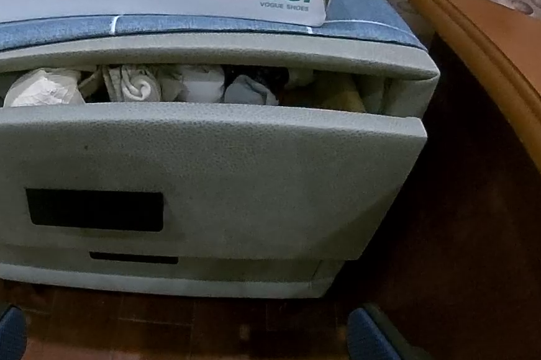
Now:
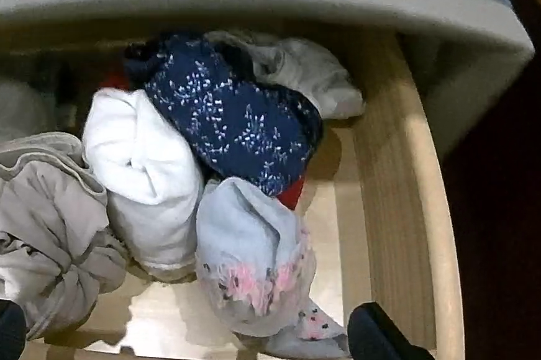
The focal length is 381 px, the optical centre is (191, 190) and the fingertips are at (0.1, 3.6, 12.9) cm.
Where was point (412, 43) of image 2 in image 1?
[365, 86]
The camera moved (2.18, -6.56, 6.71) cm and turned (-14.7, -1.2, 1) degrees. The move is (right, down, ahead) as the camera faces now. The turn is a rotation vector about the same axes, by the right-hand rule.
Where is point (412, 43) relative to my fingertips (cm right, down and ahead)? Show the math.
In image 1: (365, 86)
Lens distortion: too large to triangulate
Depth: about 16.9 cm
Right of the camera: about 11.9 cm
Down from the camera: about -7.9 cm
From the fingertips = (right, down, depth) - fingertips = (11.9, -7.9, 16.9) - (0.1, 3.6, 12.9) = (11.8, -11.5, 4.0) cm
Would the fingertips close on that exact spot? no
